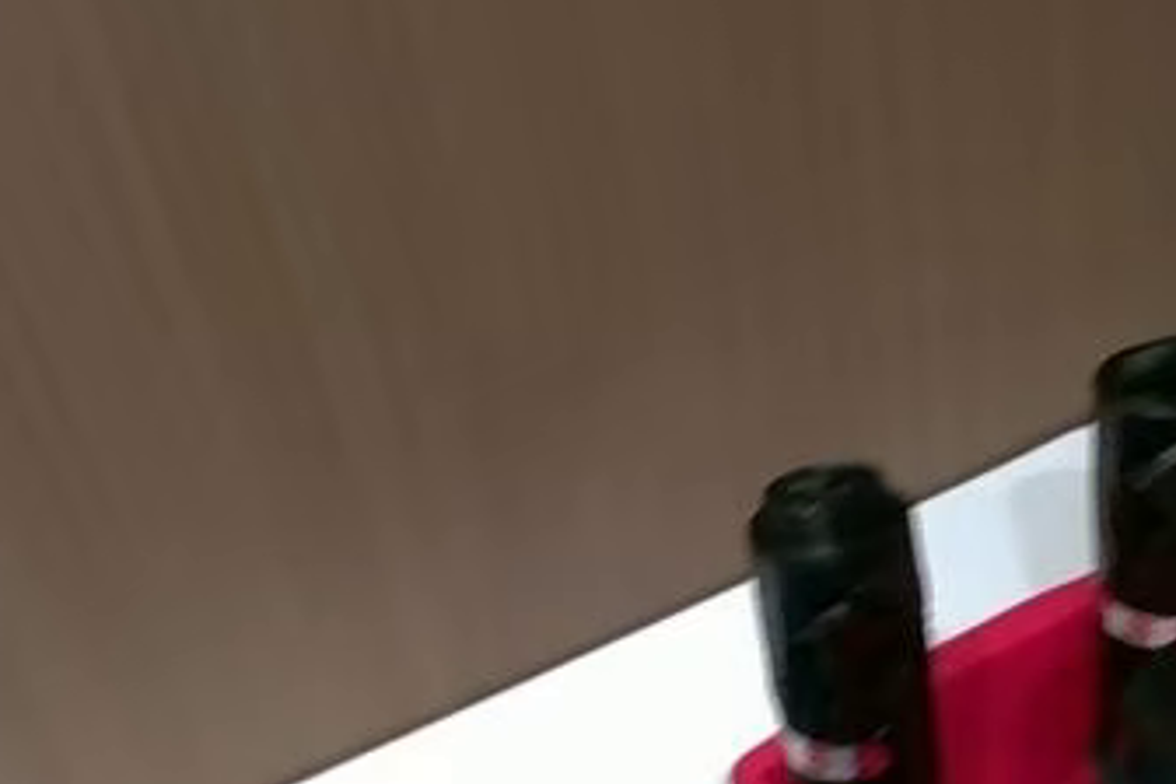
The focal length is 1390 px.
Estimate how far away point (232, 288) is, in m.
0.449
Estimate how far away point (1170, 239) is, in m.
0.669
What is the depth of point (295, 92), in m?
0.438
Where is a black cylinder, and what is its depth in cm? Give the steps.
Location: (834, 554)
Edge pixels: (779, 699), (925, 682)
Size in the image = sqrt((925 - 779)^2 + (699 - 682)^2) = 147 px
Actual size ≈ 3.7 cm
Distance = focal length * actual size / size in the image = 1390 * 3.7 / 147 = 35.0 cm
